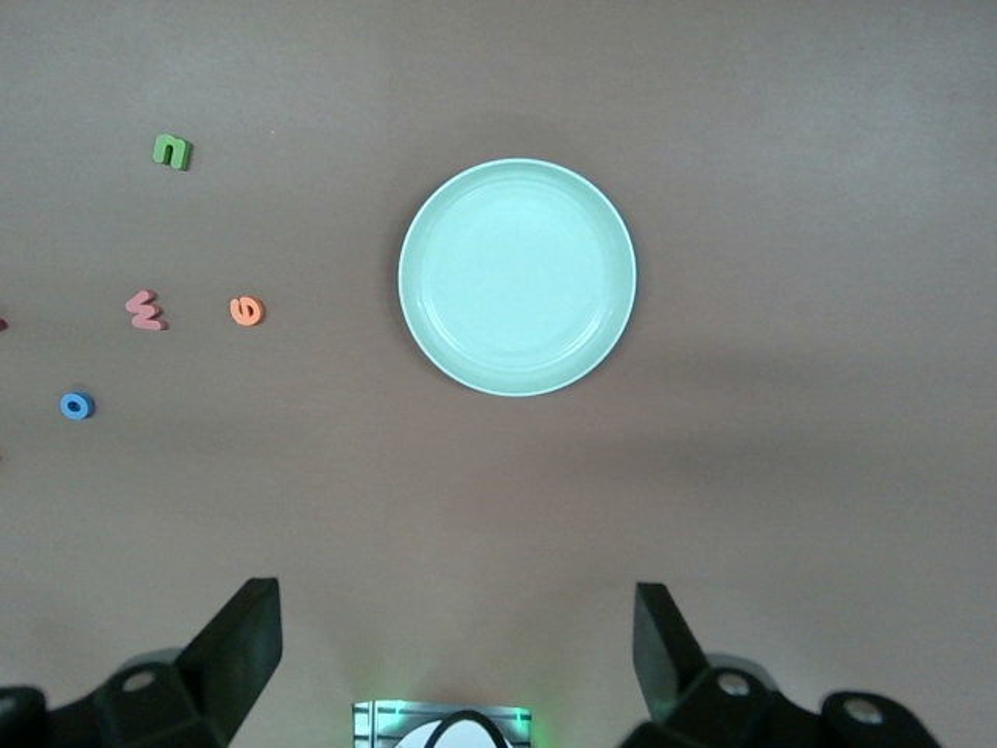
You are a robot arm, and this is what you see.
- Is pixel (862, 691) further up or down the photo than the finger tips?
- Down
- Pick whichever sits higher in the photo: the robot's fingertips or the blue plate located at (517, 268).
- The blue plate located at (517, 268)
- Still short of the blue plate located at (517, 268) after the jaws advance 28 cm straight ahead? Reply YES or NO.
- YES
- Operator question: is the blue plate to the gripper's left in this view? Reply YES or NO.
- NO
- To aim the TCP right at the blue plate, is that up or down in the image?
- Up
